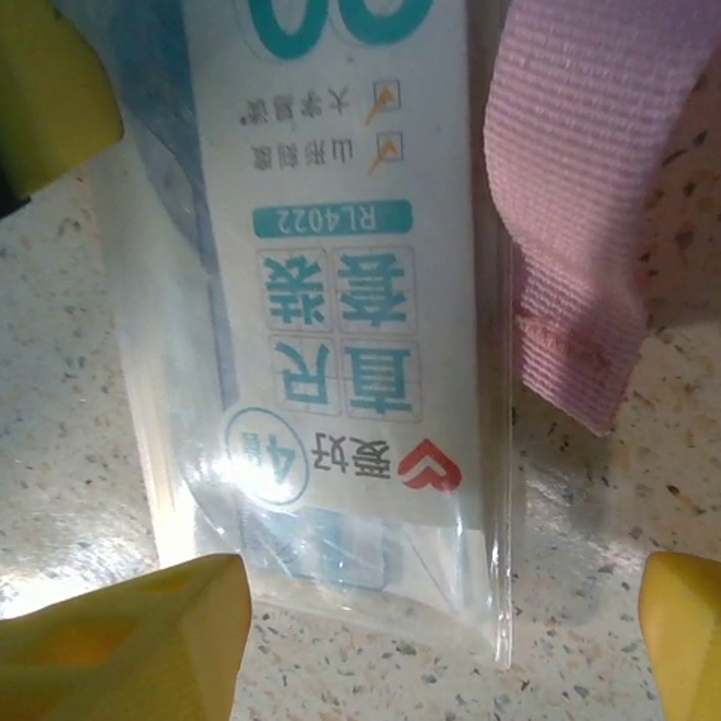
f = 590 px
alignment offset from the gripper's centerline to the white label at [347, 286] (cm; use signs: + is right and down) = -1.7, -4.0
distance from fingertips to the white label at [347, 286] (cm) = 5.2
